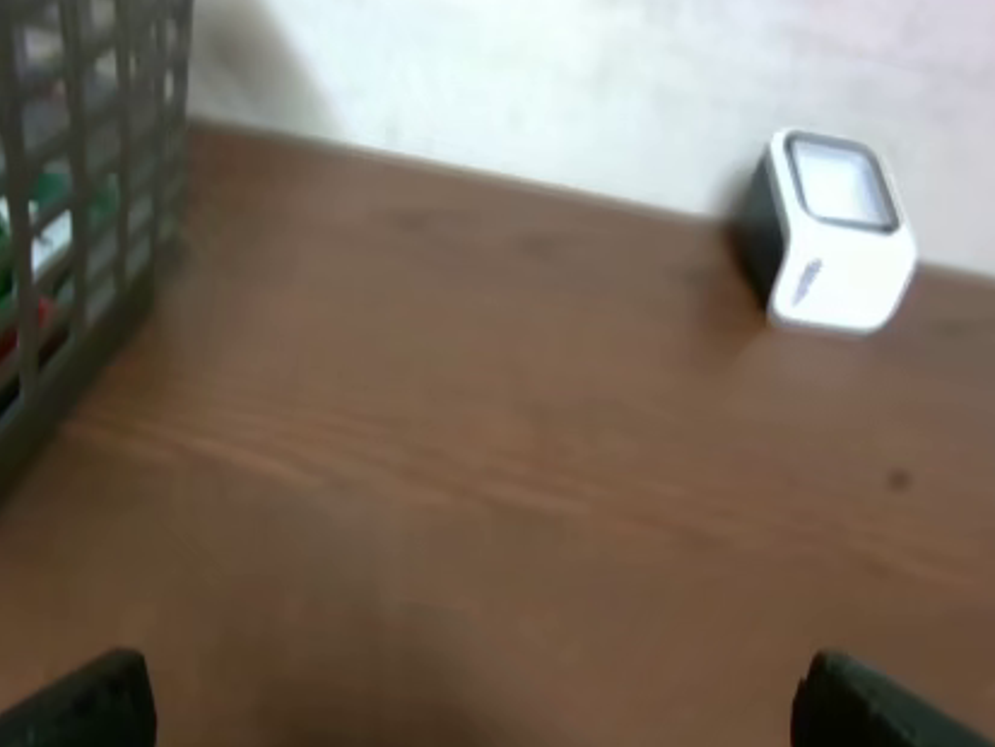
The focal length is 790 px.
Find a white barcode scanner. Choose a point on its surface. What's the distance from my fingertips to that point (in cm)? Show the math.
Where the fingertips would meet: at (460, 692), depth ~ 9.5 cm
White barcode scanner: at (829, 249), depth ~ 48.1 cm
Ahead = object depth - fingertip depth = 48.1 - 9.5 = 38.6 cm
Right of the fingertips ~ 22.4 cm
Down from the fingertips ~ -13.6 cm
Total distance = sqrt(ahead**2 + right**2 + down**2) = sqrt(38.6**2 + 22.4**2 + (-13.6)**2) = 46.7 cm
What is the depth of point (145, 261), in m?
0.397
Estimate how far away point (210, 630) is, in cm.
27.5
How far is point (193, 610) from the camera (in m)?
0.280
